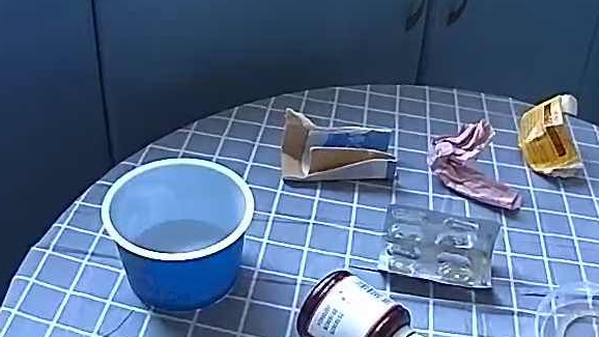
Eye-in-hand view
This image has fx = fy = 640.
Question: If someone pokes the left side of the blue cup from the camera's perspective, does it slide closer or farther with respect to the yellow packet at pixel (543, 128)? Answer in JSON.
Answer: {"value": "closer"}

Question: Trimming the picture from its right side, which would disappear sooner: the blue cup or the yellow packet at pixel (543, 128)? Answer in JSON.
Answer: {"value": "the yellow packet"}

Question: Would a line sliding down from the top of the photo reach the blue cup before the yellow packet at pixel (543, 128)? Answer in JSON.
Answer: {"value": "no"}

